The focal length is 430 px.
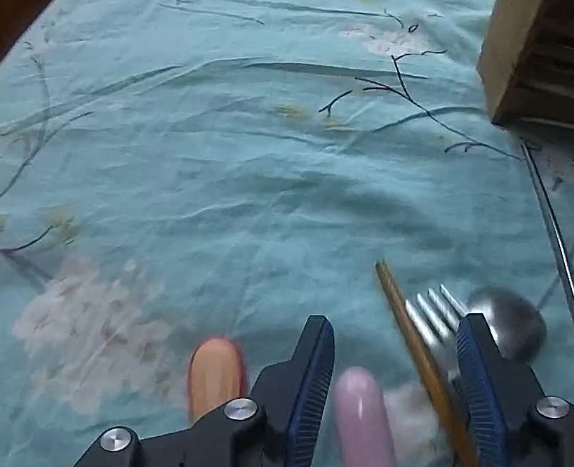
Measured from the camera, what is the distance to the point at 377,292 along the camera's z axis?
0.608ft

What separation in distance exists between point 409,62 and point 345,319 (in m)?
0.18

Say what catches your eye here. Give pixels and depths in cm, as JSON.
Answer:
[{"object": "fork", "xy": [431, 309], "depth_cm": 17.9}, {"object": "orange handle", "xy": [215, 379], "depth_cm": 15.8}, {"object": "wooden chopstick", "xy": [438, 397], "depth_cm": 15.6}, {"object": "pink-handled utensil", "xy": [372, 446], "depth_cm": 14.4}, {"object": "spoon", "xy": [509, 319], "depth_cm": 17.1}, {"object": "teal flowered tablecloth", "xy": [193, 102], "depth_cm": 24.4}]

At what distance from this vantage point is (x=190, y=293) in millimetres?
184

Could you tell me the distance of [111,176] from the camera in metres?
0.22

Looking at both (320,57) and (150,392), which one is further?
(320,57)

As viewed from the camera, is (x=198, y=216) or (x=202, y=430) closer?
(x=202, y=430)

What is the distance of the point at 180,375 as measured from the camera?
16.2cm

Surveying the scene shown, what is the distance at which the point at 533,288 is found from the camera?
18.2 centimetres

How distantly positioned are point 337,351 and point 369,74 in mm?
170

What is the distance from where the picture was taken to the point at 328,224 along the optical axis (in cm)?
20.2

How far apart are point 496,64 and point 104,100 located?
0.24 m

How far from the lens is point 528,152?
0.22m

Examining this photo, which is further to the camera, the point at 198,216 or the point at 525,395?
the point at 198,216

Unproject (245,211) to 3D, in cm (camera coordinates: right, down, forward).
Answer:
(-1.9, -1.0, 20.6)

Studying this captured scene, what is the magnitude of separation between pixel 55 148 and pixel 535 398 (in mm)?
257

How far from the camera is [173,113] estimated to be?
9.45 inches

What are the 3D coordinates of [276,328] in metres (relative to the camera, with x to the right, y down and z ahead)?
(-0.005, 0.038, 0.175)
